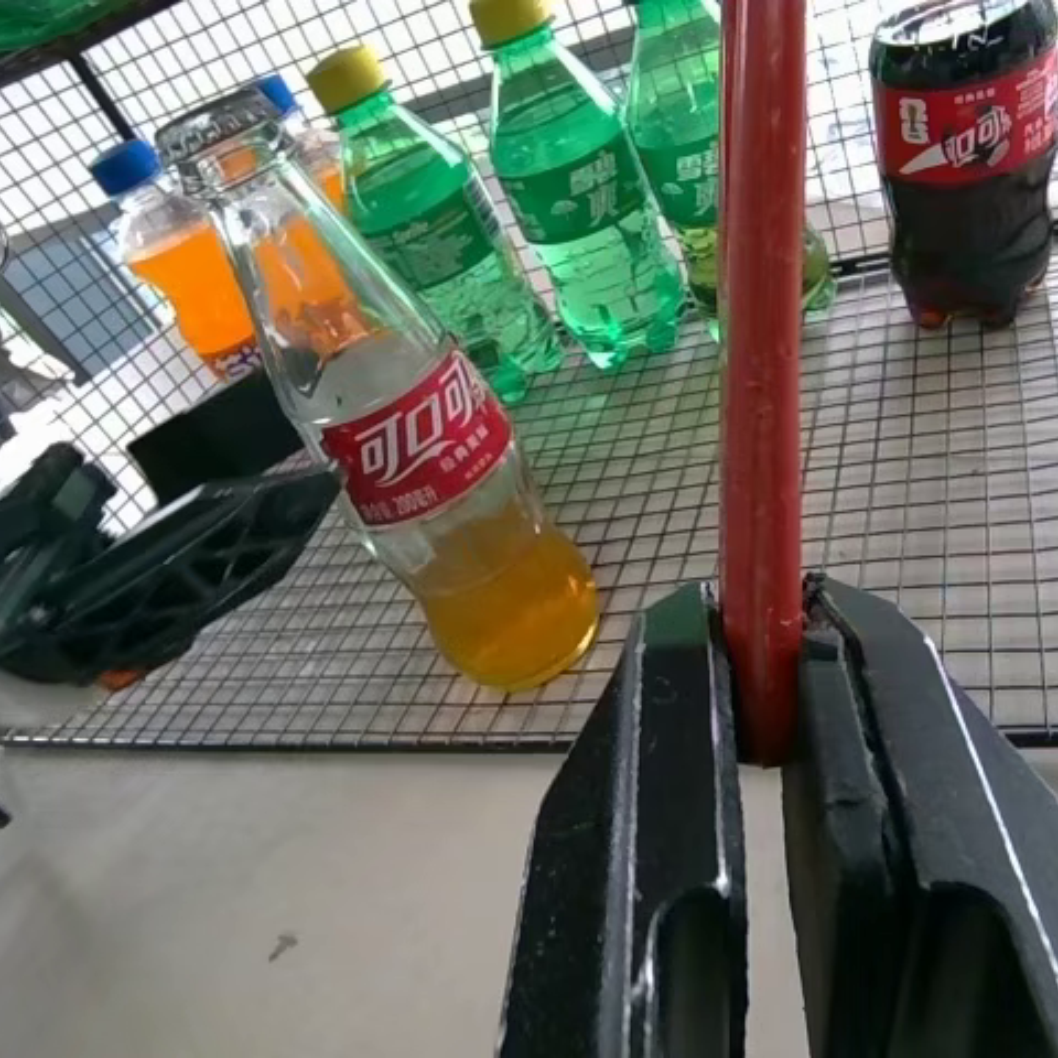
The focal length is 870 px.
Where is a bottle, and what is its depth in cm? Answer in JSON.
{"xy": [389, 402], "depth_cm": 23.4}
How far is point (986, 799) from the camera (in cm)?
6.3
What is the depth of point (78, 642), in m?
0.206
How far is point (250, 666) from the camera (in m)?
0.342
